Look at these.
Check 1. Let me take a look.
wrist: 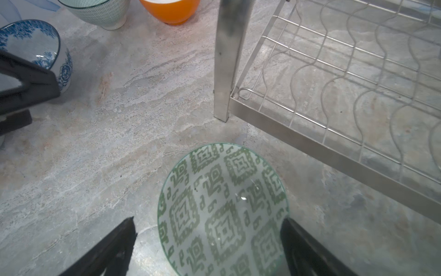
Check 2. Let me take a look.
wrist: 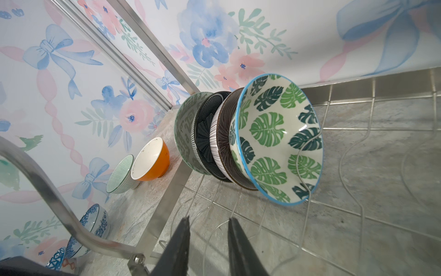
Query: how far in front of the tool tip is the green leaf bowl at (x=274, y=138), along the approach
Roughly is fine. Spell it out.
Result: Twelve centimetres.
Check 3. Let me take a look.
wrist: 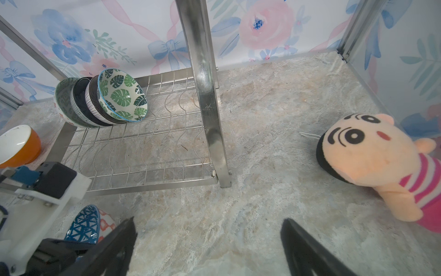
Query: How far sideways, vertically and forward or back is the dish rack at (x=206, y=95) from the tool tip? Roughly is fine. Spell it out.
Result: Zero centimetres to the right, five centimetres up, ten centimetres forward.
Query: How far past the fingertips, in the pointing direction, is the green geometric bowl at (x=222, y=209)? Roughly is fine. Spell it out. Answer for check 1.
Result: Seven centimetres.
